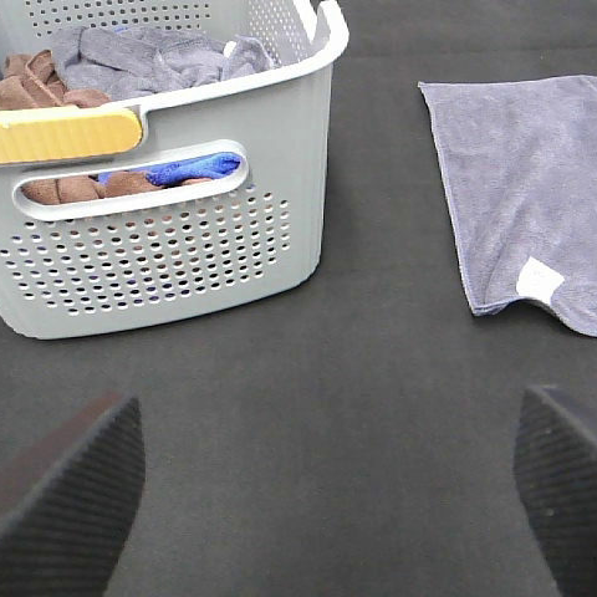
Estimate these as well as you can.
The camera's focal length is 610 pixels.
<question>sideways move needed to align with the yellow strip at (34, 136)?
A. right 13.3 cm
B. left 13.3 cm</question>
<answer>B</answer>
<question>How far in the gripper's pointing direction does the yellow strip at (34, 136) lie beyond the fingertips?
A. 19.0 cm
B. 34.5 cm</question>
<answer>A</answer>
